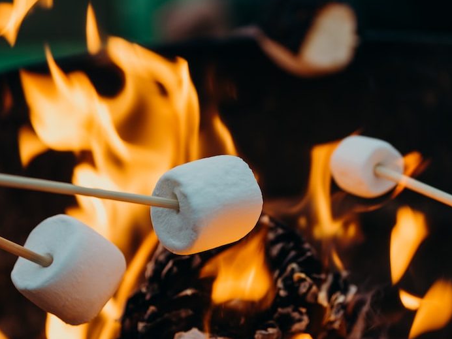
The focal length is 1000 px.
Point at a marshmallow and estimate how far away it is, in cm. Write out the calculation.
Location: (70, 270)
Opposite edges: (29, 236), (108, 299)
Apparent size = √((108 − 29)² + (299 − 236)²) = 101 px
Real size ≈ 3.0 cm
Depth = focal length × real size / apparent size = 1000 × 3.0 / 101 = 29.7 cm
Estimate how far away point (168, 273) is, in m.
0.332
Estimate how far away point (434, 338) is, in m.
0.392
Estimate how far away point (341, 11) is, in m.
0.408
